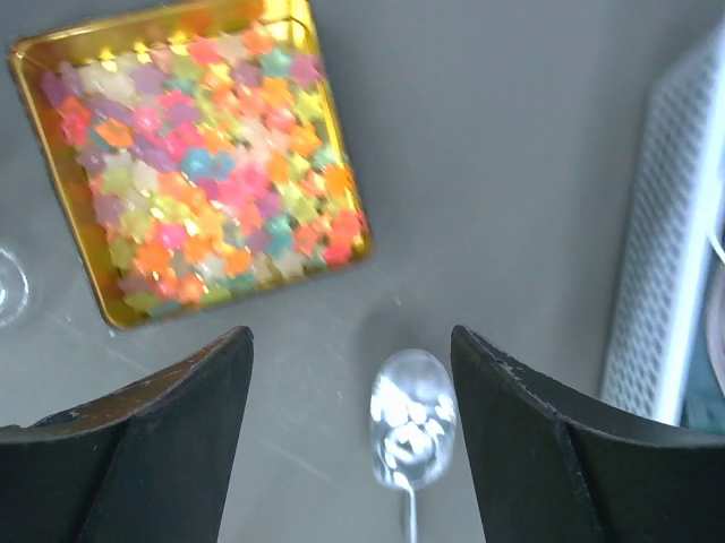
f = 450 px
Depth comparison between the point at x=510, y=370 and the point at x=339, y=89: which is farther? The point at x=339, y=89.
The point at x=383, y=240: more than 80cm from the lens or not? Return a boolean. False
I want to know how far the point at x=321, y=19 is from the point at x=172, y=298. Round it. 22cm.
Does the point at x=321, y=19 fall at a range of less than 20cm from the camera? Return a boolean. False
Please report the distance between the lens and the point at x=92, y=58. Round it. 27cm.
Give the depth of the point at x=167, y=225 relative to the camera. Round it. 30cm.
